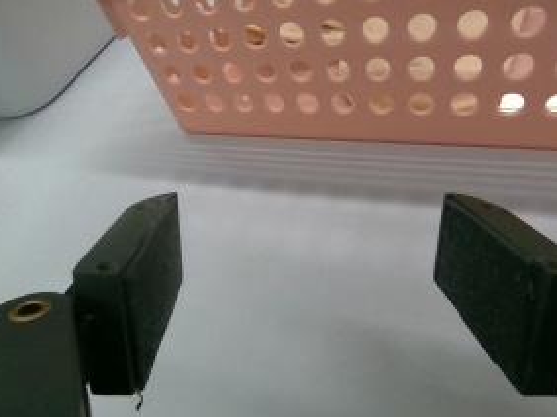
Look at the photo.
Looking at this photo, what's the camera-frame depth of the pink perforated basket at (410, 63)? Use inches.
5.8 in.

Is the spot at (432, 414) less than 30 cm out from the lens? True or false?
True.

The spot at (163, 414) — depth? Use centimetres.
12.8 cm.

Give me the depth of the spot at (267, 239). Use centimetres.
16.2 cm.

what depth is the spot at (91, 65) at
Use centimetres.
30.0 cm.

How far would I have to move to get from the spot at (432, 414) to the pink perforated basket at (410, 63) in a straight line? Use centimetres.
11.0 cm.

